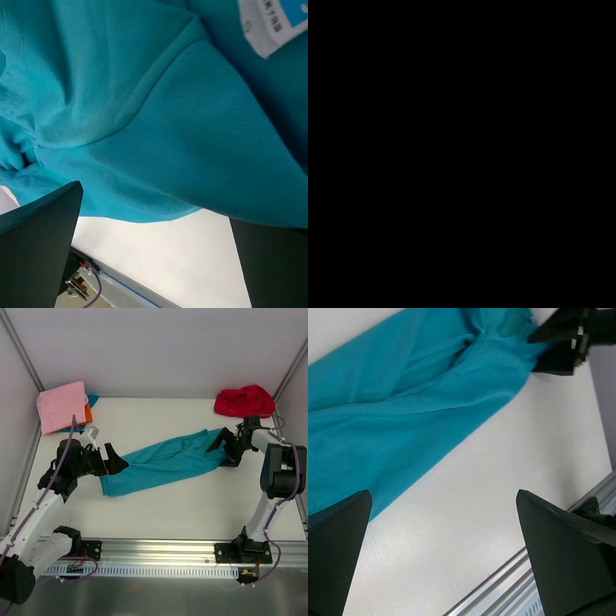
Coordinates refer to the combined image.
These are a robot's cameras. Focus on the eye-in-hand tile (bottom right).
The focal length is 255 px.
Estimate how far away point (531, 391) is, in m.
0.505
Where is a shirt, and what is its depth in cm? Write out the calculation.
Position in the image: (380, 417)
Endpoints: (346, 344), (425, 472)
Size in the image = √((425 - 346)² + (472 - 344)²) = 150 px
Physical size ≈ 17.9 cm
Depth = focal length · physical size / size in the image = 255 · 17.9 / 150 = 30.4 cm
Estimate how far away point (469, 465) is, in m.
0.397
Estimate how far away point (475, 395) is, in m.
0.381
